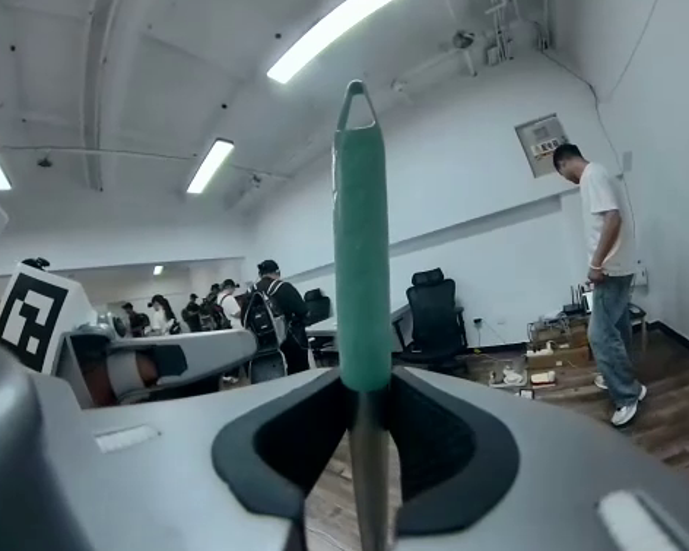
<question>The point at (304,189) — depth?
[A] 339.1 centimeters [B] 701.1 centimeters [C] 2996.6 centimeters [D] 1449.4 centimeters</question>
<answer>[A]</answer>
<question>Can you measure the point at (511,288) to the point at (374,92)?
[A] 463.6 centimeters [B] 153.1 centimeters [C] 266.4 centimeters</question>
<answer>[C]</answer>
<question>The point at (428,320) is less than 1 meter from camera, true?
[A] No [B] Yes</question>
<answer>[A]</answer>
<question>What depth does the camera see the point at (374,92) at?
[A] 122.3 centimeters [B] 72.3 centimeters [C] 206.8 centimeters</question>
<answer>[C]</answer>
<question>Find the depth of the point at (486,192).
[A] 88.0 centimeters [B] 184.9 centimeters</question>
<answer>[B]</answer>
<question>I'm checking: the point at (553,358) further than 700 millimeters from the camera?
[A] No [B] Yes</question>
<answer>[B]</answer>
